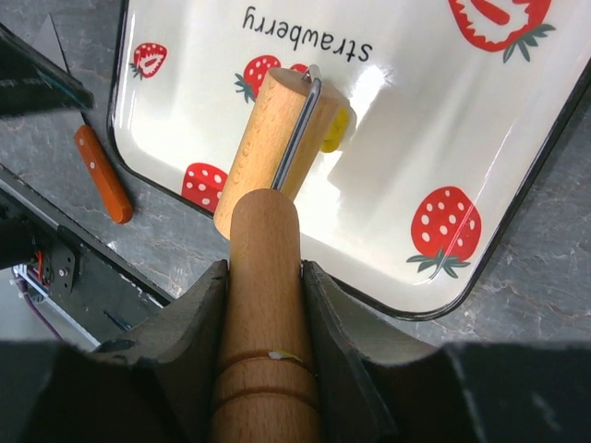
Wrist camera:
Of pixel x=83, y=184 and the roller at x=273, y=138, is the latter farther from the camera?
No.
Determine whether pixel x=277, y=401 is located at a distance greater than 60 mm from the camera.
Yes.
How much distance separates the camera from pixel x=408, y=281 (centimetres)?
Its depth is about 29.8 cm.
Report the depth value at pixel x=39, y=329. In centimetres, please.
The depth is 56.3 cm.
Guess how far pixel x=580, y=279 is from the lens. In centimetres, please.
Close to 25.0 cm.
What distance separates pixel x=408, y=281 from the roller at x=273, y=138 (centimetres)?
16.4 cm
